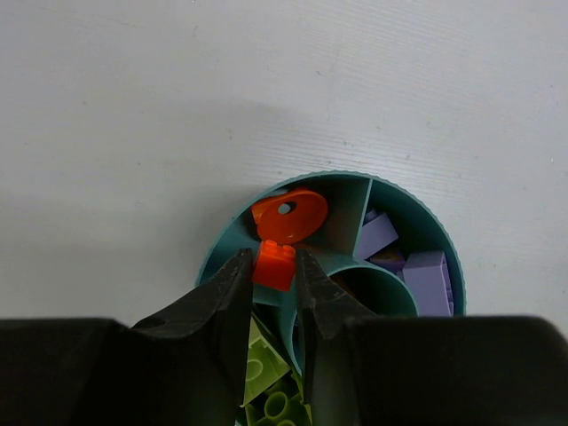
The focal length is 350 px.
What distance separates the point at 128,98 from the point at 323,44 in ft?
0.49

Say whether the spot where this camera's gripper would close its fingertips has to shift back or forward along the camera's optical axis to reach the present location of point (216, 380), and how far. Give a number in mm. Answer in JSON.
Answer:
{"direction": "back", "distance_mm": 70}

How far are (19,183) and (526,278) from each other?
0.41 metres

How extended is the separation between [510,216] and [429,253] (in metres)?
0.17

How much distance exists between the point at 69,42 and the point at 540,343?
0.29 metres

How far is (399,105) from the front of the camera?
28.1 centimetres

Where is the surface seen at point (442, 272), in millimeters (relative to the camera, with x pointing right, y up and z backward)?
(77, -27, -171)

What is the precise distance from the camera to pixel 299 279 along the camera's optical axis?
125mm

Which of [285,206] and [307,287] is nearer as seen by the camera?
[307,287]

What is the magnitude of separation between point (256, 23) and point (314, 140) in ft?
0.32

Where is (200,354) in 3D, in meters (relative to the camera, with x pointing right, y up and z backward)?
(-0.016, -0.026, -0.065)

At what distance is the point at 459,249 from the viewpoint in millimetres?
297

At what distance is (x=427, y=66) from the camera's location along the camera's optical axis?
28.4 cm

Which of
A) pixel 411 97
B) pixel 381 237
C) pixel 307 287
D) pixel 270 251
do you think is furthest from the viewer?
pixel 411 97

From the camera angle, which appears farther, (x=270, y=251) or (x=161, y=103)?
(x=161, y=103)

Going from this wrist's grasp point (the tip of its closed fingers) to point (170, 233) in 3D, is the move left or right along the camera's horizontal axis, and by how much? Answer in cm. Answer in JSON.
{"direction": "left", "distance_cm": 7.8}

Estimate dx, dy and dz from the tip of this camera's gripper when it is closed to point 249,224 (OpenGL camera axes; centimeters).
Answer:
(-1.7, 1.2, -6.4)

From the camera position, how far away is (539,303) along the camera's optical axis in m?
0.32

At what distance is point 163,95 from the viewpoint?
246mm

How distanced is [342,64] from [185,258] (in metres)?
0.19

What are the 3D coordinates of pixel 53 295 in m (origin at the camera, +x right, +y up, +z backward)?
(-0.161, -0.053, -0.238)

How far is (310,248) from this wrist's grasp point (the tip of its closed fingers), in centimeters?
6.9

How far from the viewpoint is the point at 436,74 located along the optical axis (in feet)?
0.94

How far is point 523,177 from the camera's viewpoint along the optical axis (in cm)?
30.6

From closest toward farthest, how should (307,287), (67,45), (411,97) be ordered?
(307,287), (67,45), (411,97)

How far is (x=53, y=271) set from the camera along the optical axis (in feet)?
0.78

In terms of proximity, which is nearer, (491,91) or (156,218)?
(156,218)
